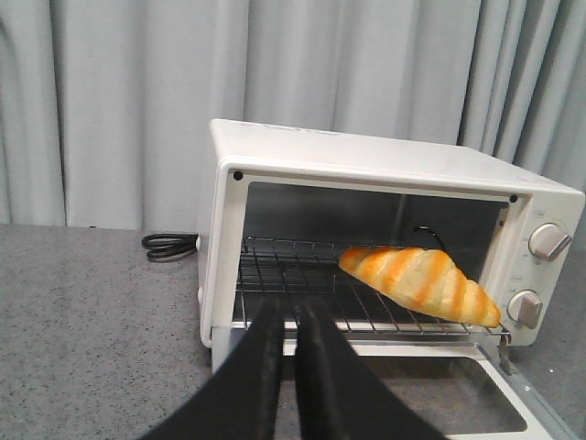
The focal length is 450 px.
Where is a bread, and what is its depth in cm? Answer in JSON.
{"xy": [422, 280], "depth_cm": 41.6}
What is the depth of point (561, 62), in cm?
80.8
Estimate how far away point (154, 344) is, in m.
0.448
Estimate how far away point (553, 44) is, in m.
0.814
